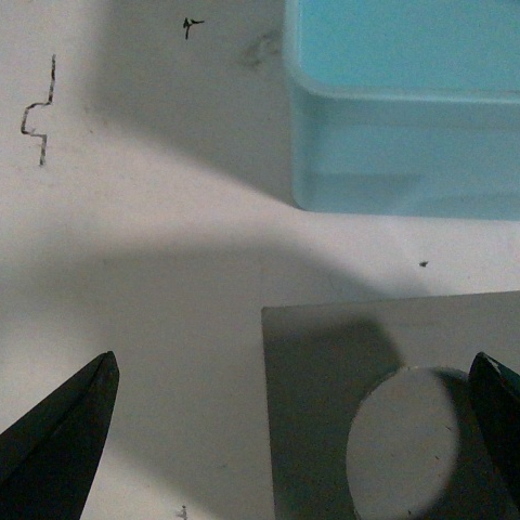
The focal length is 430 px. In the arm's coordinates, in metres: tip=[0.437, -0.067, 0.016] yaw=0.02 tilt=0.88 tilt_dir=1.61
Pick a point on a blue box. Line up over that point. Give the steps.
Blue box: pixel (437, 107)
Where the gripper would land: (278, 366)
Error right in the picture: about 0.042 m
Error up in the picture: about 0.066 m
Picture right, in the arm's axes = (cos(yaw), sin(yaw)) = (cos(0.02), sin(0.02)) = (1.000, 0.020)
Picture up, in the arm's axes = (-sin(yaw), cos(yaw)) = (-0.020, 1.000)
Move = error right * picture right + error up * picture up = 0.042 * (1.000, 0.020) + 0.066 * (-0.020, 1.000) = (0.041, 0.067) m
Target = tip + move = (0.437, -0.067) + (0.041, 0.067) = (0.478, 0.000) m
Distance to move = sqrt(0.041^2 + 0.067^2) = 0.079 m
Lined up already (within 0.02 m)? 0.079 >= 0.02, so no
